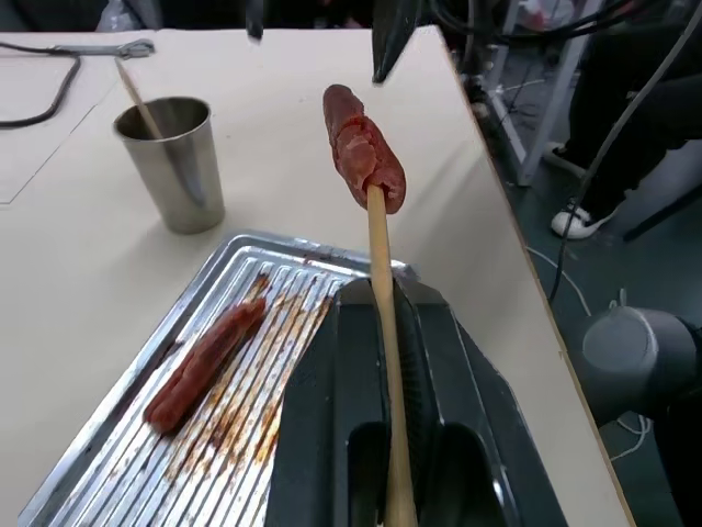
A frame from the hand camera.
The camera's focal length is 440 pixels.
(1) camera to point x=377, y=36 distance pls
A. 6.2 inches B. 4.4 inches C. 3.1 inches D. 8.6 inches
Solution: A. 6.2 inches
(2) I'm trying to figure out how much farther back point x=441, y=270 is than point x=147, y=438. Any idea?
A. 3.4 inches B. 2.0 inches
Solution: A. 3.4 inches
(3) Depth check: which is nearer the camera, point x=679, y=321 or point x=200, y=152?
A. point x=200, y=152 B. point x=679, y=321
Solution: A. point x=200, y=152
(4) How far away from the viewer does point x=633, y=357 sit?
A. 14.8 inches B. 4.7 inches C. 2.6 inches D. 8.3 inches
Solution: A. 14.8 inches
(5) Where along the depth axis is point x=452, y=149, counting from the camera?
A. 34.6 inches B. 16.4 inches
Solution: B. 16.4 inches
